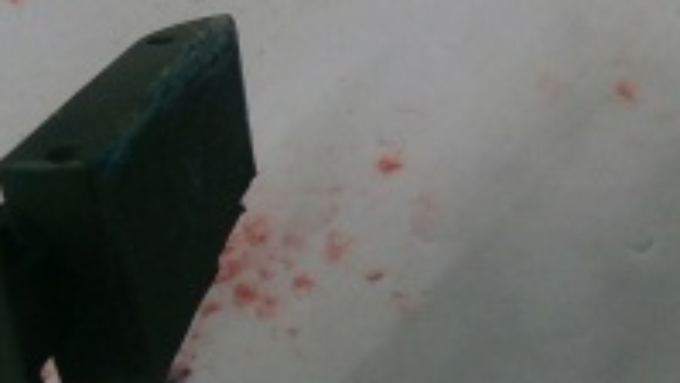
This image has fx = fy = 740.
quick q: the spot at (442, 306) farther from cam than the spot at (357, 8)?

No

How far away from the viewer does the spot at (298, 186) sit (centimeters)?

14.4 cm

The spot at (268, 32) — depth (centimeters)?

16.2 cm

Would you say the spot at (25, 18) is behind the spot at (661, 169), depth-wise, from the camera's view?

Yes

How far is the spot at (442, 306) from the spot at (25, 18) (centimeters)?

12.6 cm

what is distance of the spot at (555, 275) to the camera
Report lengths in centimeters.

12.1 cm

